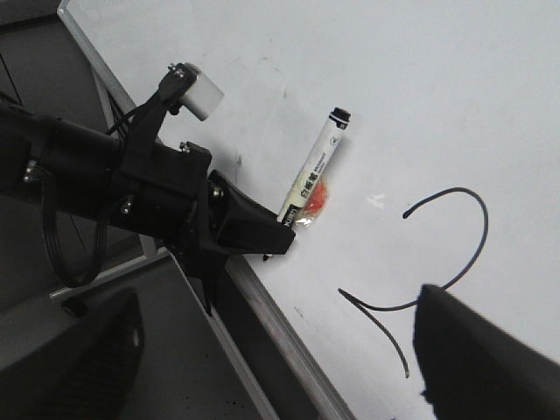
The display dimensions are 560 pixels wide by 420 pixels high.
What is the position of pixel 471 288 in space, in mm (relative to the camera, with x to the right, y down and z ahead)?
(114, 53, 262)

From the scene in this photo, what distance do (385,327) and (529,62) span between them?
0.191 metres

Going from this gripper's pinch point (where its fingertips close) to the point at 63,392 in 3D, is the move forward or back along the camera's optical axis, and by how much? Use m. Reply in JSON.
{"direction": "back", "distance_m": 0.041}

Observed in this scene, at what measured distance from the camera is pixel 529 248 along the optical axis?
0.247 metres

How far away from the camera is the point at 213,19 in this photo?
0.478 meters

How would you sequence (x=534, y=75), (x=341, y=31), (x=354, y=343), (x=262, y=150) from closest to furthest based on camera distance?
(x=534, y=75), (x=354, y=343), (x=341, y=31), (x=262, y=150)

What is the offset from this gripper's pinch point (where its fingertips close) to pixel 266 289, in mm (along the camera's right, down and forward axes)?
(-15, 42, 241)

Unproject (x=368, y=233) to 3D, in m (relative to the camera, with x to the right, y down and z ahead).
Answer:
(0.062, 0.023, 0.311)

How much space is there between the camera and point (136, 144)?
0.877ft

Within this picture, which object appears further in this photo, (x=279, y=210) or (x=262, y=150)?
(x=262, y=150)

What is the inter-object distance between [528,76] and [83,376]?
0.284 m

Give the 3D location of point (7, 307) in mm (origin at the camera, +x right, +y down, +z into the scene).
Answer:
(-825, 319, 1291)

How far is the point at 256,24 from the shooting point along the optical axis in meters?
0.433

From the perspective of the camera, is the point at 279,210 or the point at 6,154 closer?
the point at 6,154

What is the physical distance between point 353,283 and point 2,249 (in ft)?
3.759

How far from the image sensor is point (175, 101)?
27.0cm

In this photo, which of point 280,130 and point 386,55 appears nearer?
point 386,55

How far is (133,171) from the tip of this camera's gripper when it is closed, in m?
0.182

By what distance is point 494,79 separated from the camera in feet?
0.909

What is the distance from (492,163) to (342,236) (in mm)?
113

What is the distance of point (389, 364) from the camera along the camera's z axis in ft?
0.930

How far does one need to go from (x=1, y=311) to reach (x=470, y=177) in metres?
1.448

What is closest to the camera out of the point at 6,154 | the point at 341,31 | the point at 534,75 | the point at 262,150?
the point at 6,154

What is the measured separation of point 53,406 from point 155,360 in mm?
1285

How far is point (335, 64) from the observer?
1.185 ft

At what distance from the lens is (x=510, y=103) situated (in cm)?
26.9

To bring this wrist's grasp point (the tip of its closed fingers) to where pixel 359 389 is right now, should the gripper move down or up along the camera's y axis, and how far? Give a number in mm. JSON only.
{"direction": "down", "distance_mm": 96}
